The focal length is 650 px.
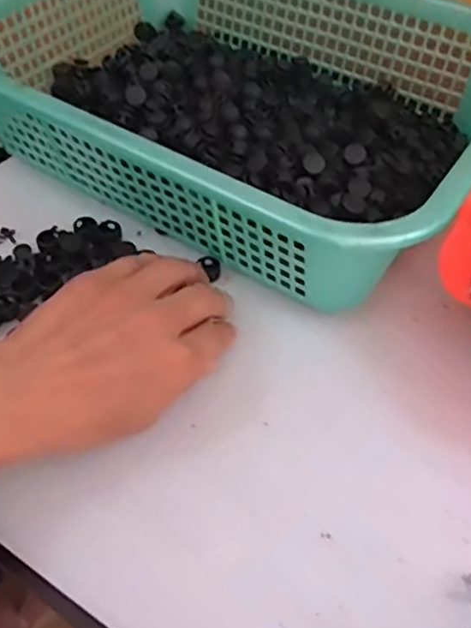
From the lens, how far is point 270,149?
1.597 feet

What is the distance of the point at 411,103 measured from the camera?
56.1cm

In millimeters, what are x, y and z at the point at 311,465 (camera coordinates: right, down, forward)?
(42, 84, 369)

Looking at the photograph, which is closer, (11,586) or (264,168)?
(264,168)

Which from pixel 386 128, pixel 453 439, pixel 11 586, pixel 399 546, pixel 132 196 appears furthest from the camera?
pixel 11 586

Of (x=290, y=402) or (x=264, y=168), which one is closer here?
(x=290, y=402)

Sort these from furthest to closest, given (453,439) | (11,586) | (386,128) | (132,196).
(11,586) → (386,128) → (132,196) → (453,439)

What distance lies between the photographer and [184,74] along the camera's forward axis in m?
0.567

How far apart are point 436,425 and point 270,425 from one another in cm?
9.8

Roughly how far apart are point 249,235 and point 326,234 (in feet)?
0.245

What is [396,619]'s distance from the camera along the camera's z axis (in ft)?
1.029

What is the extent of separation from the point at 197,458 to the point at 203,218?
15.1cm

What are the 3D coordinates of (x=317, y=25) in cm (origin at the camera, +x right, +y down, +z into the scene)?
(7.3, -25.9, 57.7)

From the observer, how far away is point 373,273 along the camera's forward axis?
1.313ft

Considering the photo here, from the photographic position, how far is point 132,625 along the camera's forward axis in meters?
0.319

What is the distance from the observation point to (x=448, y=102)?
544 mm

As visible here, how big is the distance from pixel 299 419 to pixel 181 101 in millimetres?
285

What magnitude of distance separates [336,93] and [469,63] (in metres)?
0.109

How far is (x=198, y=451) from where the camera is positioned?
1.224 ft

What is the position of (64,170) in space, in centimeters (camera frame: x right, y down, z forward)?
(-12.8, -10.8, 48.5)

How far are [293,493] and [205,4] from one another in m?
0.485

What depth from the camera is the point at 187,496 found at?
1.176ft

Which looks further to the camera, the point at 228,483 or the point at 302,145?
the point at 302,145
